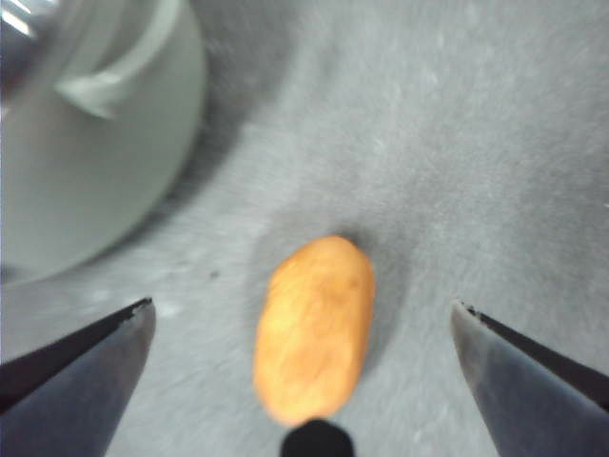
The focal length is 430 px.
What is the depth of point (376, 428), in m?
0.23
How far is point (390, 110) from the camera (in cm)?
27.4
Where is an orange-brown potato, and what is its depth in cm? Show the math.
Position in the image: (311, 338)
Endpoints: (296, 423), (330, 236)
Apparent size = √((330 - 296)² + (423 - 236)²) = 190 px
Physical size ≈ 9.0 cm
Depth = focal length · physical size / apparent size = 430 · 9.0 / 190 = 20.4 cm
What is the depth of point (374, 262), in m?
0.25
